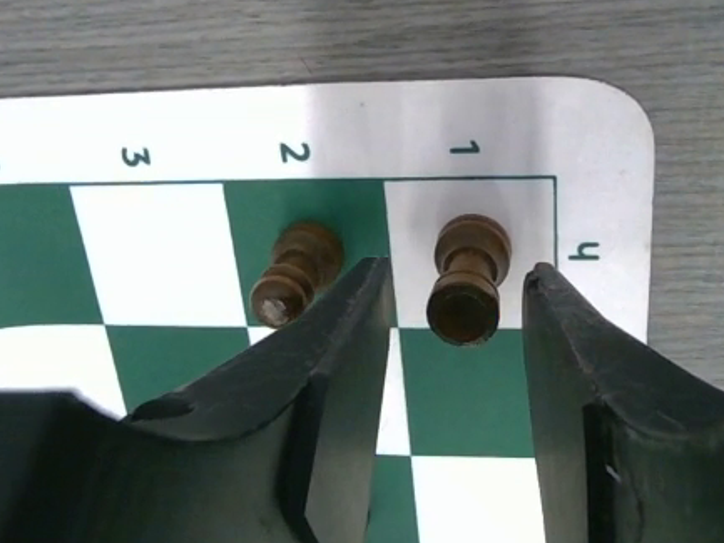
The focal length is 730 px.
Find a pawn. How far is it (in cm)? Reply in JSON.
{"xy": [472, 243], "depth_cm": 15.3}
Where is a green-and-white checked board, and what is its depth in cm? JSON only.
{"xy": [19, 243], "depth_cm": 17.2}
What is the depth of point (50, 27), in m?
0.155
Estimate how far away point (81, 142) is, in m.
0.162
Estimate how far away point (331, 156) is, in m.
0.158
